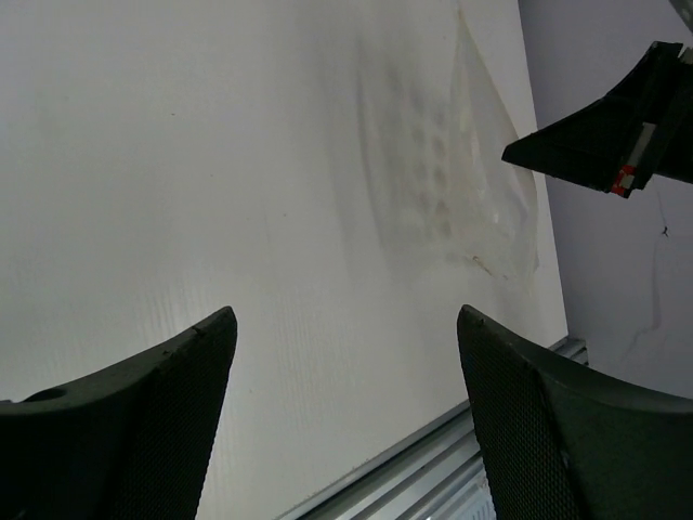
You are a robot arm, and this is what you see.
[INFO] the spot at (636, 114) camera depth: 29 centimeters.
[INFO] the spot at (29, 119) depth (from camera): 25 centimeters.
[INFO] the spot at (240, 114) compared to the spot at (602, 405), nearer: The spot at (602, 405).
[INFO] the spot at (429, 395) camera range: 48 centimeters.
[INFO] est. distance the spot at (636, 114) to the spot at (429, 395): 33 centimeters.
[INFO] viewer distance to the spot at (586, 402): 7 centimeters.
